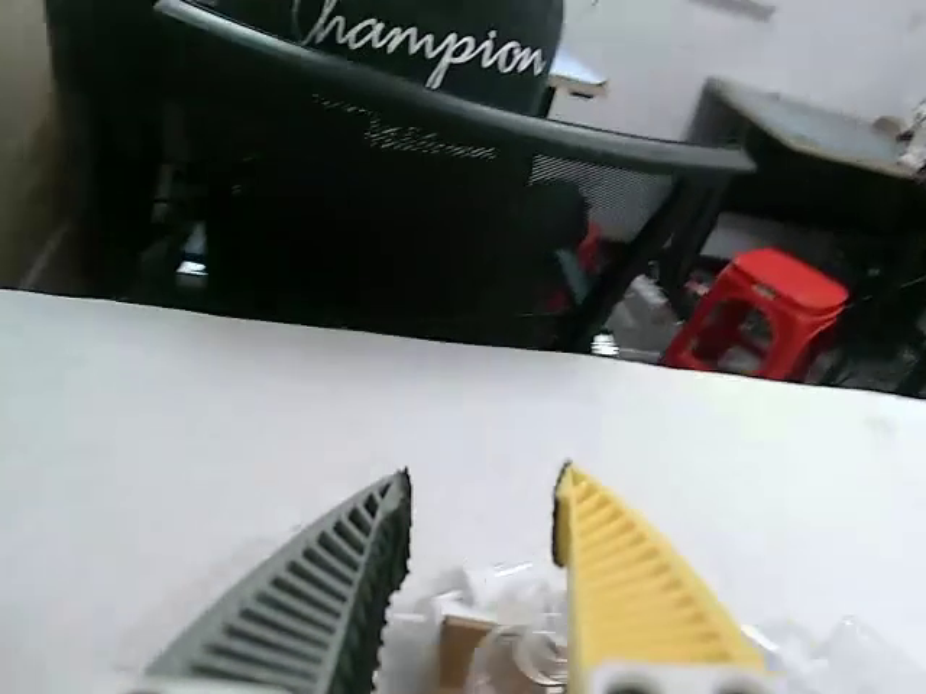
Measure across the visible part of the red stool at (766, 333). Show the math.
Actual size ≈ 31.0 cm
Endpoints: (704, 292), (809, 362)
Size in the image = sqrt((809 - 704)^2 + (362 - 292)^2) = 126 px
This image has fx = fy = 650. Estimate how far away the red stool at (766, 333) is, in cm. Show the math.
Depth = focal length * actual size / size in the image = 650 * 31.0 / 126 = 159.9 cm
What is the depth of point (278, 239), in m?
0.597
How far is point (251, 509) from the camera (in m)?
0.363
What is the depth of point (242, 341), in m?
0.470
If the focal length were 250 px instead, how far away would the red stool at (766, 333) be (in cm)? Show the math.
Depth = focal length * actual size / size in the image = 250 * 31.0 / 126 = 61.5 cm
